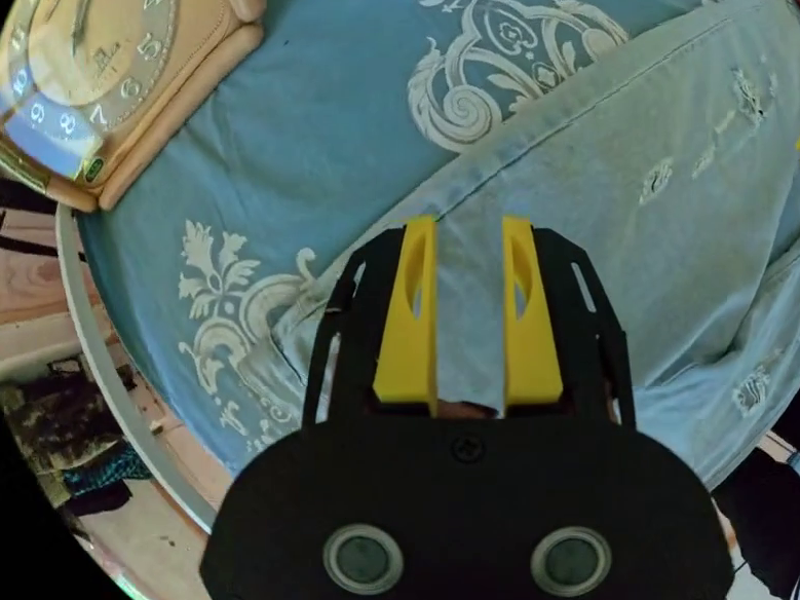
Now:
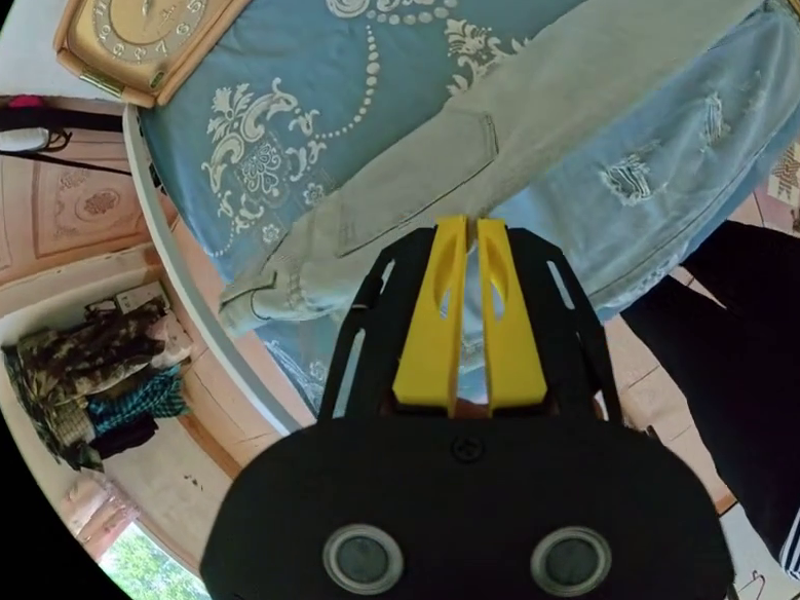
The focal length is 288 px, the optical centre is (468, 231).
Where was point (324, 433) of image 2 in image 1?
on the gripper
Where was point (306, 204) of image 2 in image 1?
hidden
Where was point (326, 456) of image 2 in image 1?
on the gripper
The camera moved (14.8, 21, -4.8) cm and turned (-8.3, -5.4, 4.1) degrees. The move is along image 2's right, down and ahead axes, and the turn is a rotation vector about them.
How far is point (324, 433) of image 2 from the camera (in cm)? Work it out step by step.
Same point in image 1: it moves with the camera, so can't triangulate
Depth by eye ≈ 4.7 cm
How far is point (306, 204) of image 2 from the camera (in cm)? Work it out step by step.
Same point in image 1: hidden, so can't triangulate
Depth by eye ≈ 33.5 cm
